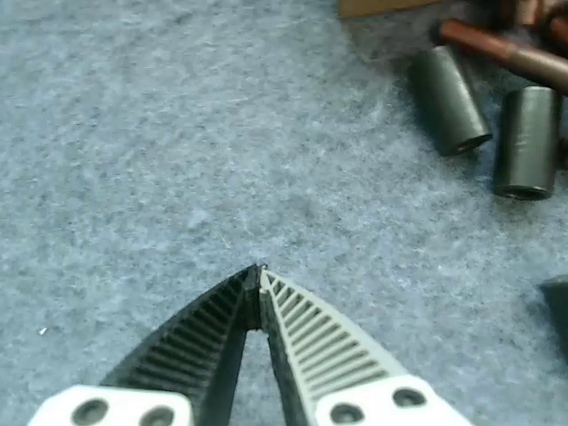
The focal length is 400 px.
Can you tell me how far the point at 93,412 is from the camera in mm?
73

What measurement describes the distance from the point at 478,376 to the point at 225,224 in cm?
10.3

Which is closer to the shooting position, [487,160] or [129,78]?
[487,160]

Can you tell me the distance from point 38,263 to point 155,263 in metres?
0.051

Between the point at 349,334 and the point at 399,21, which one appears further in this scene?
the point at 399,21

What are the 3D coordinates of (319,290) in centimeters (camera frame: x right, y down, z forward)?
(1.3, 2.8, 14.8)

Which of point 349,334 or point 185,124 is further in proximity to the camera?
point 185,124

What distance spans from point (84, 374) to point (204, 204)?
8.0 cm

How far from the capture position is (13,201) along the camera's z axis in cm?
17.3

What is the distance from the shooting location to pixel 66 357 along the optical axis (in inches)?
6.24

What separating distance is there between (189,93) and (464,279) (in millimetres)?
128

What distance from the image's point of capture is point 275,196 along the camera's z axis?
15.5 centimetres

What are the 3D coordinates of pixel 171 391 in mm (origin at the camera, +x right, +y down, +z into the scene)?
(-22, 35, 80)

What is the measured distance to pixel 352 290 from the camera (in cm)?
14.6

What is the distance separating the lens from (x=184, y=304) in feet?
0.508

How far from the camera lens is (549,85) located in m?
0.134

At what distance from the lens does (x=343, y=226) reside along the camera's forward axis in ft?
0.491

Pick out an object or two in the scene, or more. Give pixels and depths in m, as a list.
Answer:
- bolt [498, 49]: 0.139 m
